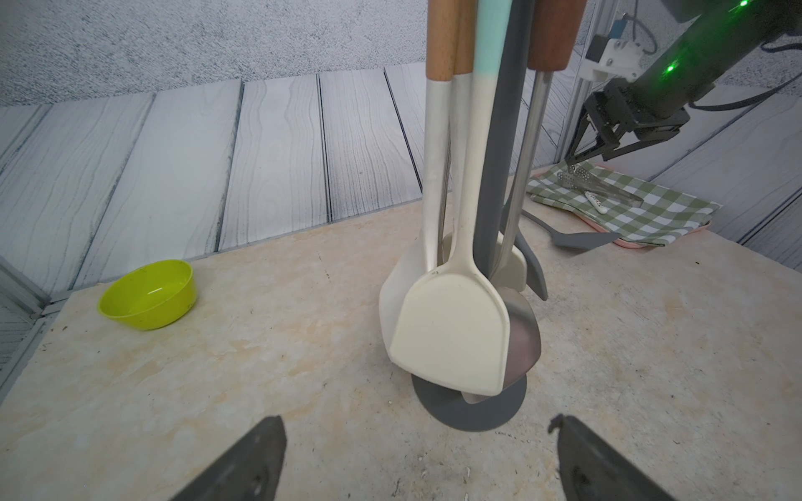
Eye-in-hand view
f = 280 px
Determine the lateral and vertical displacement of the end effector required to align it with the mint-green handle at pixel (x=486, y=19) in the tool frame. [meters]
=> You'd move 0.034 m to the right and 0.124 m up.
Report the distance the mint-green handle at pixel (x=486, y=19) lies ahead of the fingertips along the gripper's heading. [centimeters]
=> That'd be 10.0 cm.
